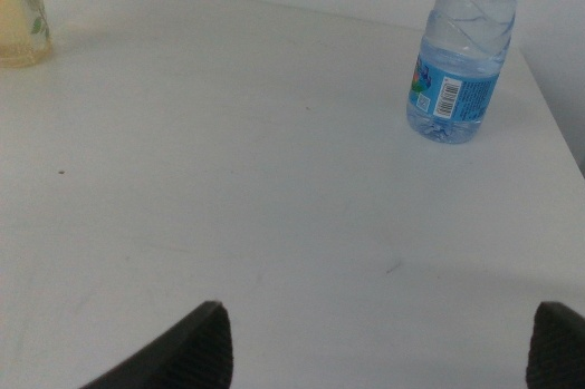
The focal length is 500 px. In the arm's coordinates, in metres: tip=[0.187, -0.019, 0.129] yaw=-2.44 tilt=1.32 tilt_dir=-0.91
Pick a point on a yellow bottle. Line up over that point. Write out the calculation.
Yellow bottle: pixel (26, 45)
Going straight down, the gripper lands: below the picture
Offset right in the picture: about -0.262 m
Offset up in the picture: about 0.319 m
Picture right, in the arm's axes = (cos(yaw), sin(yaw)) = (cos(-2.44), sin(-2.44)) = (-0.764, -0.645)
Picture up, in the arm's axes = (-sin(yaw), cos(yaw)) = (0.645, -0.764)
Move = offset right * picture right + offset up * picture up = -0.262 * (-0.764, -0.645) + 0.319 * (0.645, -0.764) = (0.406, -0.075) m
Target = tip + move = (0.187, -0.019) + (0.406, -0.075) = (0.593, -0.094) m
Length of the move = sqrt(0.406^2 + (-0.075)^2) = 0.413 m
Lined up to begin with (within 0.02 m)? 0.413 >= 0.02, so no
